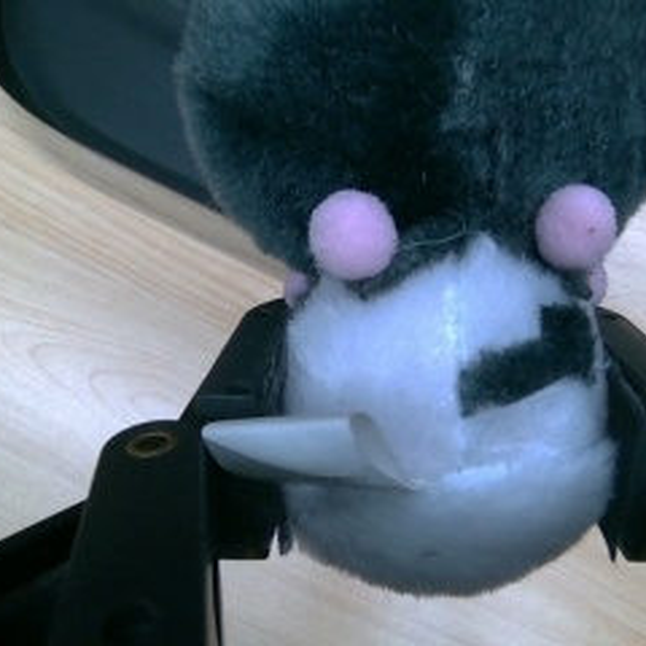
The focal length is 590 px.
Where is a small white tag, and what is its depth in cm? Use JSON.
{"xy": [283, 450], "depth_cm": 7.1}
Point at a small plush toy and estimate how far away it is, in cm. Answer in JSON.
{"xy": [426, 138], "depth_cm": 7.0}
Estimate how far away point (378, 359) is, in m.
0.07
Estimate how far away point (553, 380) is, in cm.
7.5
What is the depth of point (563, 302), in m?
0.08
